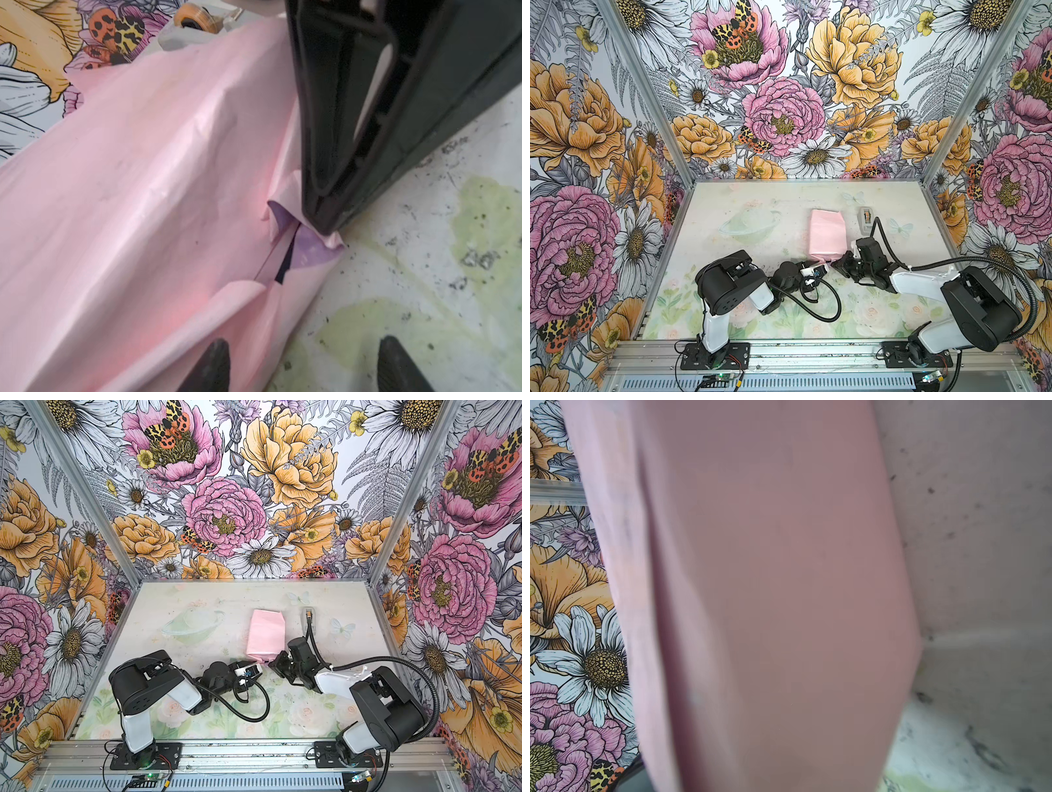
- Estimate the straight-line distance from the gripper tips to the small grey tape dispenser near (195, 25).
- About 300 mm
